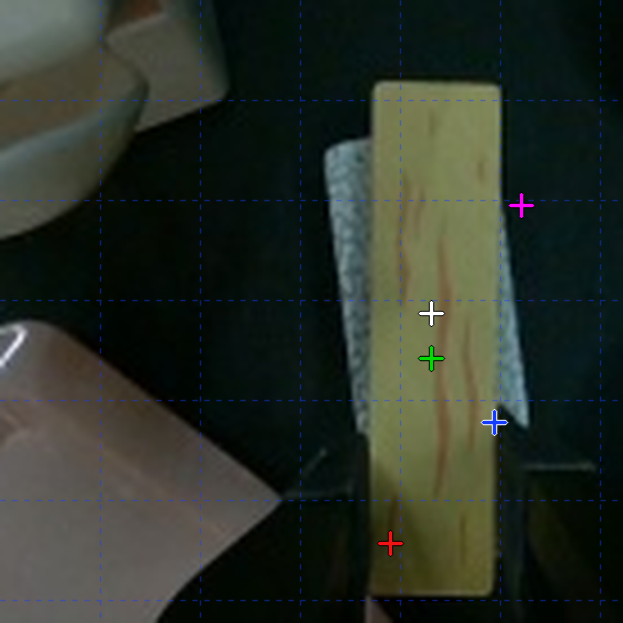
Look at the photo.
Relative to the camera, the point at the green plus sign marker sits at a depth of 13.2 centimetres.
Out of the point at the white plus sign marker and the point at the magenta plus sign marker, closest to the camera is the point at the white plus sign marker.
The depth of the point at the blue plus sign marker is 13.0 centimetres.
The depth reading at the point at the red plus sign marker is 13.2 centimetres.
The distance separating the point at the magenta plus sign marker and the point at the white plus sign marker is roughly 4.2 centimetres.
